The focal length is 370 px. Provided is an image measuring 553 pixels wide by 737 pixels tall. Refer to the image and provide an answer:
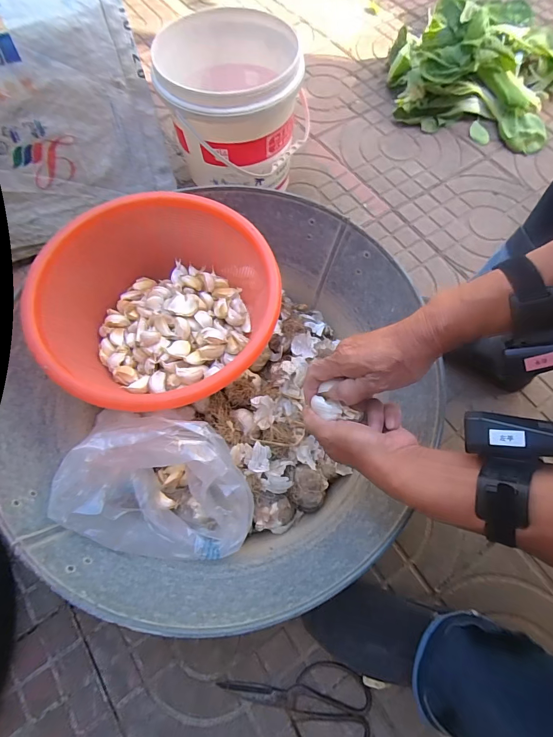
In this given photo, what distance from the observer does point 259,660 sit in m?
0.524

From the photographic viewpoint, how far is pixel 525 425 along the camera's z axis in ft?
0.964

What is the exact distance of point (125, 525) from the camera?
0.500m

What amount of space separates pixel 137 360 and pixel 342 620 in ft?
1.575

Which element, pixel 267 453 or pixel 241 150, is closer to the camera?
pixel 267 453

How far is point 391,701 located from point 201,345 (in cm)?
55.9

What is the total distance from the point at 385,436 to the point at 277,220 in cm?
42.7

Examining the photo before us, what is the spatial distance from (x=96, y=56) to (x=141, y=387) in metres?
0.548

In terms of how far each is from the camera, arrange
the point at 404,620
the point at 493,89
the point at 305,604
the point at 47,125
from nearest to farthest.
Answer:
the point at 305,604 → the point at 404,620 → the point at 47,125 → the point at 493,89

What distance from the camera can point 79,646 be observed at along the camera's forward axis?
0.529 metres

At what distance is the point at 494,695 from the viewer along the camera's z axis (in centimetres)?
29.1

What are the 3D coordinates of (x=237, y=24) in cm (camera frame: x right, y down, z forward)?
(-7.4, -65.9, 71.0)

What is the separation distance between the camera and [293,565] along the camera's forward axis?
457 millimetres

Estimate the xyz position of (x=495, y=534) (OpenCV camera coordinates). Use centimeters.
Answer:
(17.4, 13.3, 29.5)

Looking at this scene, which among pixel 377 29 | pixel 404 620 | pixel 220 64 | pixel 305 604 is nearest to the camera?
pixel 305 604

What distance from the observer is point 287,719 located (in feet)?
1.609

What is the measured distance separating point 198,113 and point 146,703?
89.1 cm

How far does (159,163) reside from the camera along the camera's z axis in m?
0.741

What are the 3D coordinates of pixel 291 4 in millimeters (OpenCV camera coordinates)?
(48, -1169, 1188)

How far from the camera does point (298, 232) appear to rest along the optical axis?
24.72 inches

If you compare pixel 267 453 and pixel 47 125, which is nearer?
pixel 267 453

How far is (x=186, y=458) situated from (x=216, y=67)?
818mm
